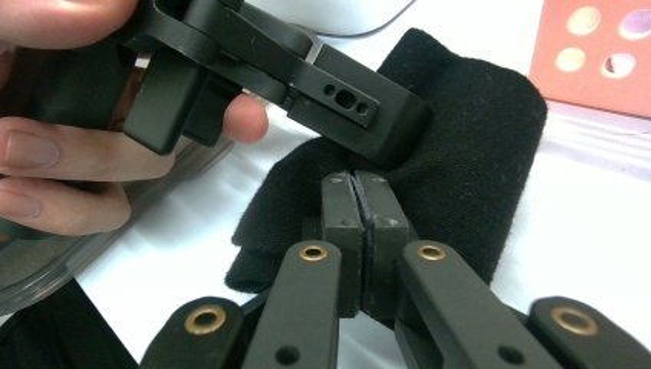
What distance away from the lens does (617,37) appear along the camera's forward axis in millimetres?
115

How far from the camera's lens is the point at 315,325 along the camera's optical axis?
0.05m

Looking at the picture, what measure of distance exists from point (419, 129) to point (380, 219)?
45 millimetres

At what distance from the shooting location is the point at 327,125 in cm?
9.8

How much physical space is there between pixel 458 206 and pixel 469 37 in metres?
0.14

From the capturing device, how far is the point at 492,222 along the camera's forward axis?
0.284 ft

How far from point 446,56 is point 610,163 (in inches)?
2.85

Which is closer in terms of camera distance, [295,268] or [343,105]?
[295,268]

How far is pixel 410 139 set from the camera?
10.7cm

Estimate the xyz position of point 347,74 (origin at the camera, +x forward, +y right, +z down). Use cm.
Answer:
(9.5, 0.7, -3.1)

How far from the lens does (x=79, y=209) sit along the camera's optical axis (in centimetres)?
11.7

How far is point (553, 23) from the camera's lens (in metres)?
0.12

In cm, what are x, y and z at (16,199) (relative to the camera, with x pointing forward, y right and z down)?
(10.5, -9.8, 0.5)

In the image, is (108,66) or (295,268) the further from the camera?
(108,66)

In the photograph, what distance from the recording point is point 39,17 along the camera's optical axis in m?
0.07

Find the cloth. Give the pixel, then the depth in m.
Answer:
(476, 139), 0.102 m

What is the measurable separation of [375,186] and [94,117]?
0.10 metres

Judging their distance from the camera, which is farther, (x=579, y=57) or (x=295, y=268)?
(x=579, y=57)
